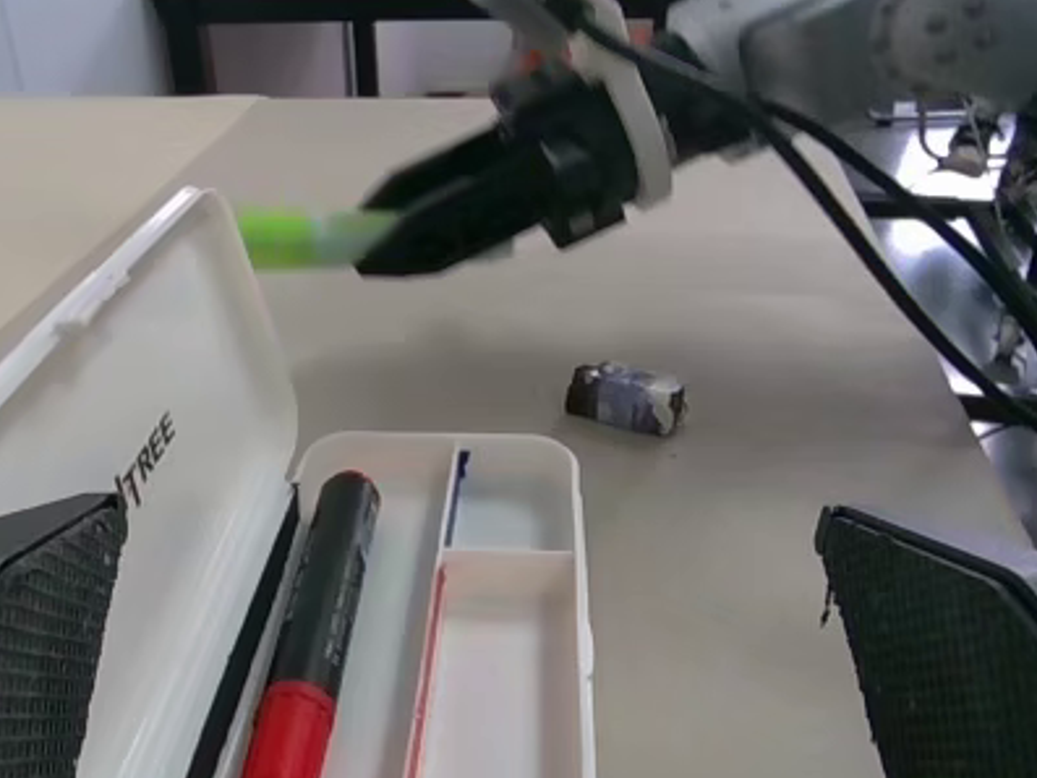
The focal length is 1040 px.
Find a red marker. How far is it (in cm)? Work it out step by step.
Position in the image: (304, 682)
Edges: (278, 645), (344, 661)
Size in the image = √((344 - 278)² + (661 - 645)²) = 68 px
Actual size ≈ 1.7 cm
Distance = focal length × actual size / size in the image = 1040 × 1.7 / 68 = 26.0 cm
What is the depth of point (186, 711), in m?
0.248
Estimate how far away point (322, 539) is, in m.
0.295
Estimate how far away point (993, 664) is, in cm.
7.4
